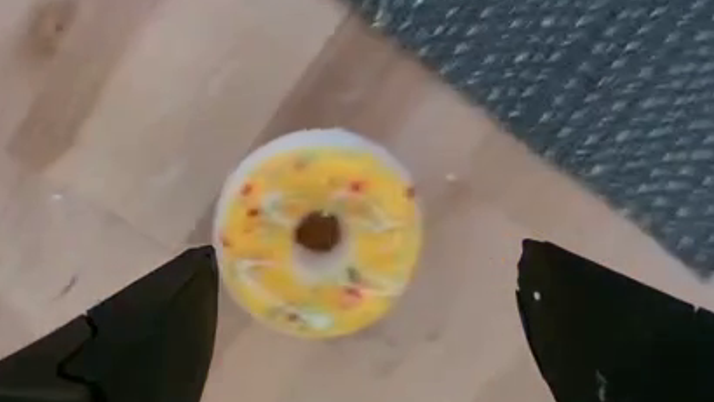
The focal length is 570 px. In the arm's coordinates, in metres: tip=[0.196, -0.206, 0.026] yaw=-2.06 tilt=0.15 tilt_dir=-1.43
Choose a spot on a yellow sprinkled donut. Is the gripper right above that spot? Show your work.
Yellow sprinkled donut: pixel (316, 220)
Spot straight below the gripper: (347, 224)
Error right in the picture: about -0.007 m
Error up in the picture: about 0.001 m
Picture right, in the arm's axes = (cos(yaw), sin(yaw)) = (cos(-2.06), sin(-2.06)) = (-0.470, -0.883)
Picture up, in the arm's axes = (-sin(yaw), cos(yaw)) = (0.883, -0.470)
Move = error right * picture right + error up * picture up = -0.007 * (-0.470, -0.883) + 0.001 * (0.883, -0.470) = (0.004, 0.006) m
Target = tip + move = (0.196, -0.206) + (0.004, 0.006) = (0.200, -0.200) m
Length of the move = sqrt(0.004^2 + 0.006^2) = 0.007 m
Lined up (within 0.02 m)? 0.007 < 0.02, so yes
